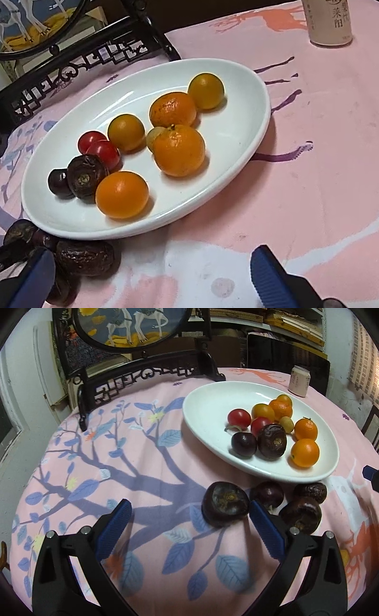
As the crow flies, the pale drink can at x=327, y=12 to the white oval plate at x=245, y=92 is 174 mm.
A straight line from the spot at x=140, y=83 to the round deer painting at x=14, y=6 would be 301 mm long.
From the viewpoint of this photo, the white oval plate at x=245, y=92 is 264 mm away.
From the viewpoint of this photo, the pale drink can at x=327, y=12 is 291 mm away.
The distance from the camera to the spot at x=197, y=265 is 166 mm.
